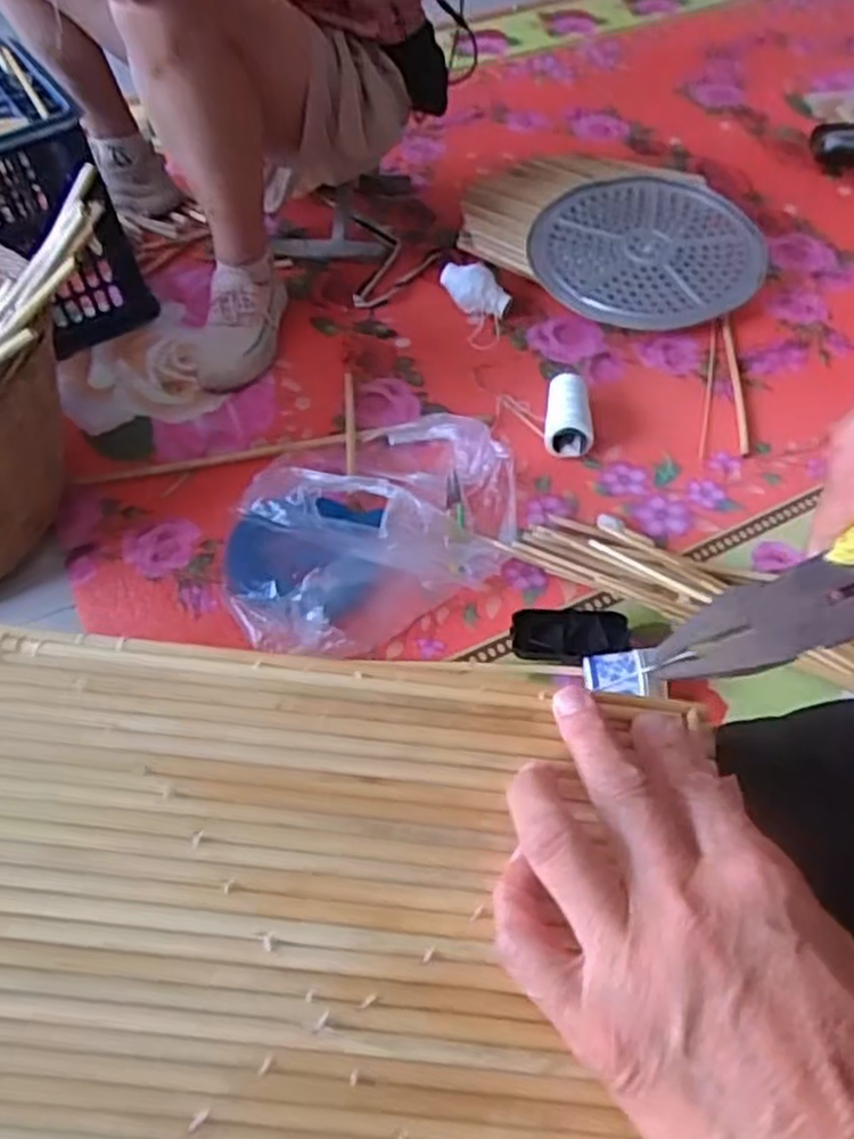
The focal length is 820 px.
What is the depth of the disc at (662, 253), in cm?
117.0
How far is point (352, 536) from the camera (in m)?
0.771
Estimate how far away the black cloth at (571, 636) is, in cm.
77.4
